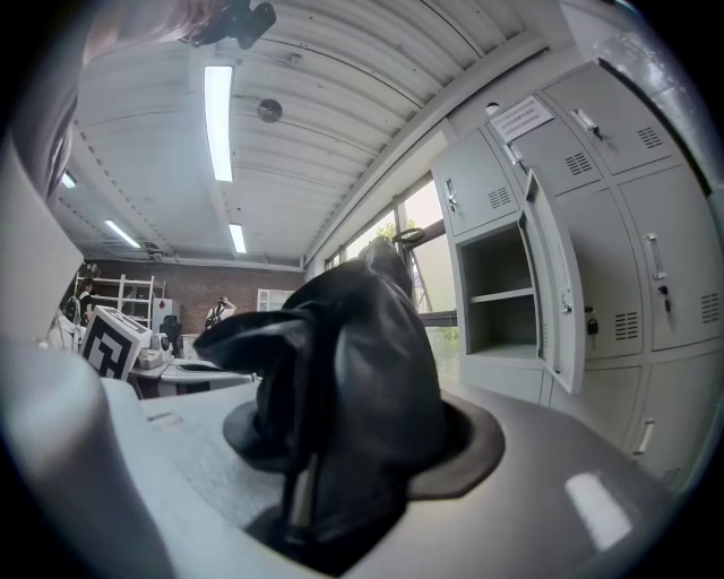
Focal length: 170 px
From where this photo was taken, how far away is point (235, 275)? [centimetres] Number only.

382.1

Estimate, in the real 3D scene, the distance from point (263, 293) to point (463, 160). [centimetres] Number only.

464.1

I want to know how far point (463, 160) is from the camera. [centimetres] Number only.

55.8

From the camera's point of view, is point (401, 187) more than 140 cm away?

yes

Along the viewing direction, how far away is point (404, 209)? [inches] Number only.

78.8

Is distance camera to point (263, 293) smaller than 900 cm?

yes

